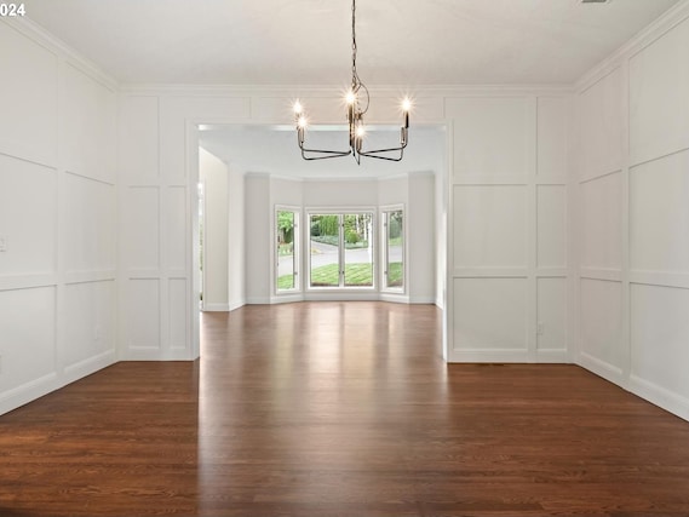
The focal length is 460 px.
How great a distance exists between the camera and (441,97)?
4853mm

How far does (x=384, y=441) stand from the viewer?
2816 mm

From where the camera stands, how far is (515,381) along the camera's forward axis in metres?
4.09

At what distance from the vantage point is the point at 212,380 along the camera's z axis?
13.8 ft

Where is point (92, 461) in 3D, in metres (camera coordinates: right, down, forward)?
(-1.39, 1.12, 2.58)

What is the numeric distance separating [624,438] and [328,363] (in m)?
2.72

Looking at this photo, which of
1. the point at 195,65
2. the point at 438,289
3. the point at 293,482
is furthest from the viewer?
the point at 438,289

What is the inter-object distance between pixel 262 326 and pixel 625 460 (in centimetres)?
549

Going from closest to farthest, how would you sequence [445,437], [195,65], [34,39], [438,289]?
[445,437] < [34,39] < [195,65] < [438,289]

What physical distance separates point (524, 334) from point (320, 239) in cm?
705

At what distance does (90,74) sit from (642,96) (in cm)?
490

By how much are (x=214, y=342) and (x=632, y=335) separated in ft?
15.3

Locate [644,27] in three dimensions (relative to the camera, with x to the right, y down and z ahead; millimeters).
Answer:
(2348, -1807, 3521)

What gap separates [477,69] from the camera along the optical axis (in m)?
4.40

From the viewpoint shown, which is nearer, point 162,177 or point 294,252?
point 162,177

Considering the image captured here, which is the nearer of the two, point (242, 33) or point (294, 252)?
point (242, 33)

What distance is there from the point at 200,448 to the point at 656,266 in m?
3.50

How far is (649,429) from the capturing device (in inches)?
117

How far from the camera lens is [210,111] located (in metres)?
4.94

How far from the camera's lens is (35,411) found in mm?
3445

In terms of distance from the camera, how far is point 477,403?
3495 mm

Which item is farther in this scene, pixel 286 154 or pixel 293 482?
pixel 286 154

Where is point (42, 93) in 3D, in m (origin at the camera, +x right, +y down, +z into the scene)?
(-2.45, -1.34, 3.82)
